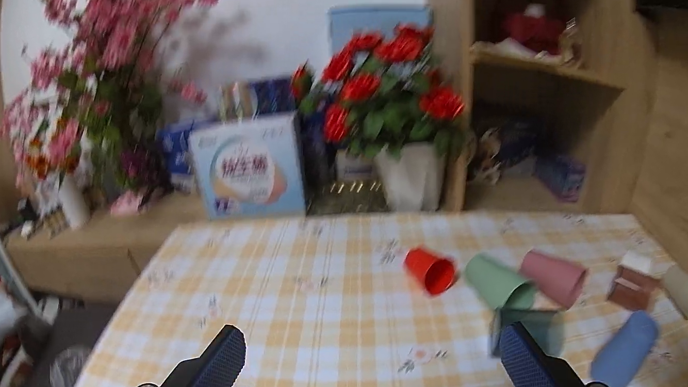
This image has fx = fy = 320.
Would the red cup @ x=428, y=267 have to move leftward in the image to sit directly above or below the pink cup @ x=560, y=279?
=> No.
Say someone nudges the green cup @ x=500, y=286 straight toward the middle of the picture. Would it slide left or right?
=> Left.
Looking from the camera, should the label 'the pink cup @ x=560, y=279 is on the right of the red cup @ x=428, y=267' be rejected?
=> No.
Should the camera swing left or right to carry the green cup @ x=500, y=286 away from the centre of the view?
=> Left.
